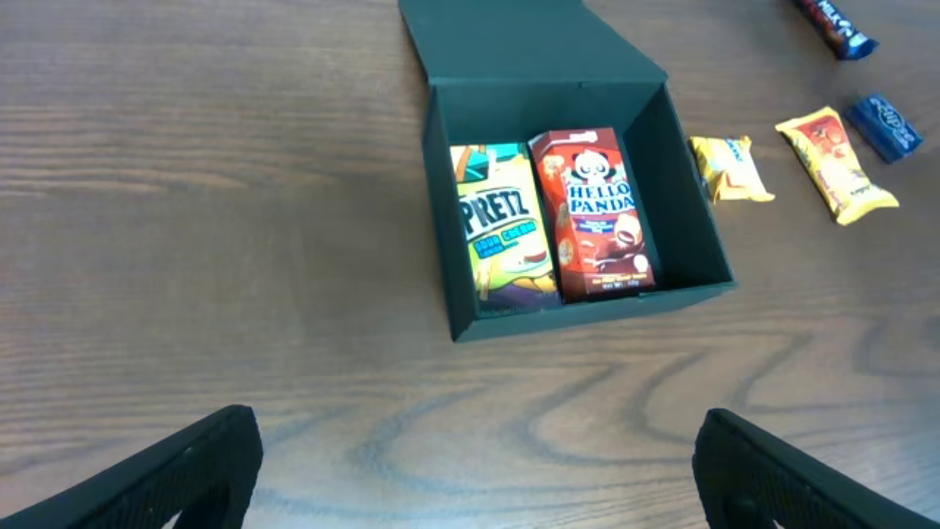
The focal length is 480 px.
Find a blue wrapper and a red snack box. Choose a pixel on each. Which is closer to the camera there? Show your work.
Blue wrapper: pixel (873, 116), depth ≈ 51.6 cm
Red snack box: pixel (605, 266), depth ≈ 36.2 cm
Compare the depths: 36.2 < 51.6
Closer to the camera: red snack box
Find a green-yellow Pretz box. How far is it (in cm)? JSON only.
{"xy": [501, 213], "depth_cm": 37.7}
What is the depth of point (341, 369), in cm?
34.9
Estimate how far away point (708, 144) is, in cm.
45.8
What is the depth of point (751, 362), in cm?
41.3
